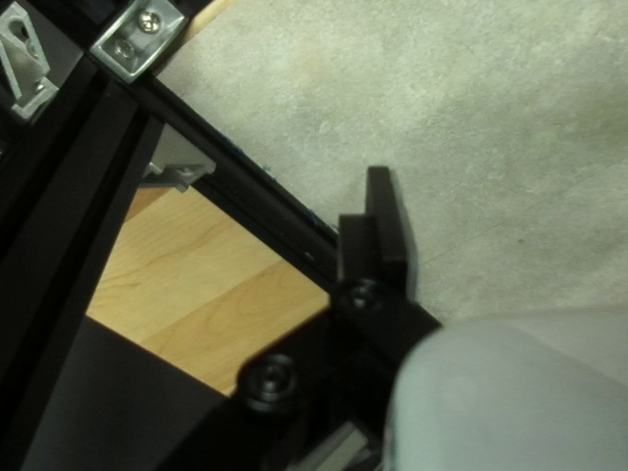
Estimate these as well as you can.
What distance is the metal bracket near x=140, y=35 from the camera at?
23.0 centimetres
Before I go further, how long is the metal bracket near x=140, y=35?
3.4 centimetres
